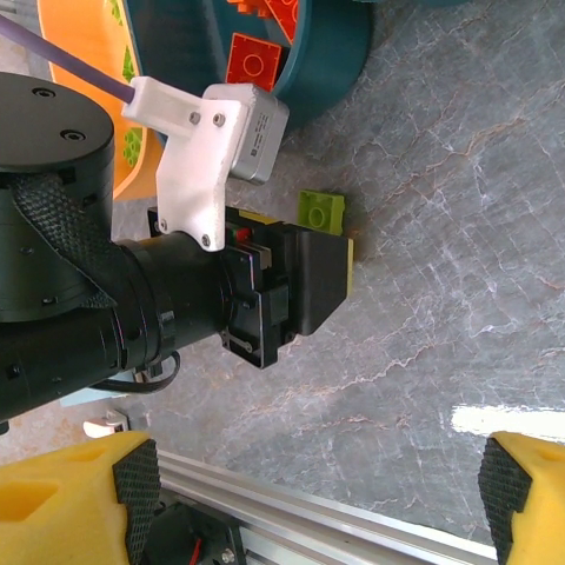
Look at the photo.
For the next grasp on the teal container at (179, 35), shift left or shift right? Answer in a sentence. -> For alignment with the teal container at (179, 35), the direction of travel is left.
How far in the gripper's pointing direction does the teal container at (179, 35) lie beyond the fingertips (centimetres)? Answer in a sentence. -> In the pointing direction, the distance still to close between the jaws and the teal container at (179, 35) is 31.2 cm.
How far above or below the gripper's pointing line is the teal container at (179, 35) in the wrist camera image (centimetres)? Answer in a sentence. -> On the wrist cam picture, the teal container at (179, 35) is away from where the fingers aim, vertically, by 8.6 cm up.
